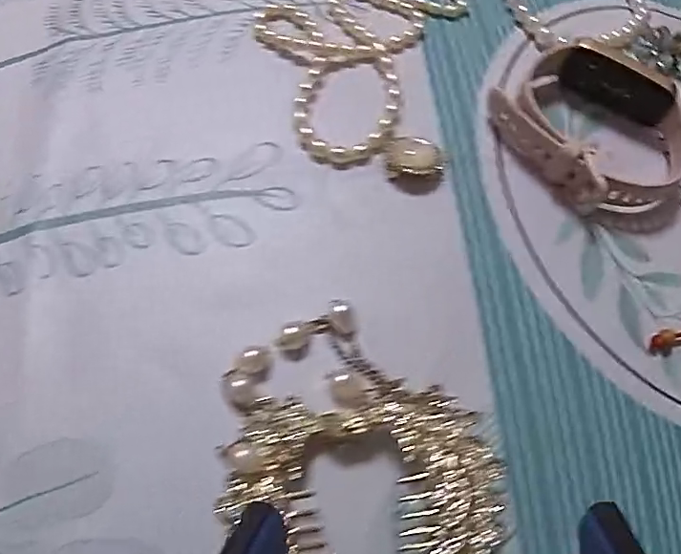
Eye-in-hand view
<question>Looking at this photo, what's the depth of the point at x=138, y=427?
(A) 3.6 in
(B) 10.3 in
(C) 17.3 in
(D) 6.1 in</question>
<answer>(D)</answer>
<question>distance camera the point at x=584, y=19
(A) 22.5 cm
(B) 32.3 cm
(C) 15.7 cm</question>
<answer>(A)</answer>
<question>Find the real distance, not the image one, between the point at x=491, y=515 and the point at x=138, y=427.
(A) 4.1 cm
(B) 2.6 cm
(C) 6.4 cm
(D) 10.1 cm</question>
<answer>(D)</answer>
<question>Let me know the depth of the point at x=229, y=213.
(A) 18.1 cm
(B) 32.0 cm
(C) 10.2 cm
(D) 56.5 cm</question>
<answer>(A)</answer>
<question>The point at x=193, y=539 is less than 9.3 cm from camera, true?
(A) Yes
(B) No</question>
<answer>(B)</answer>
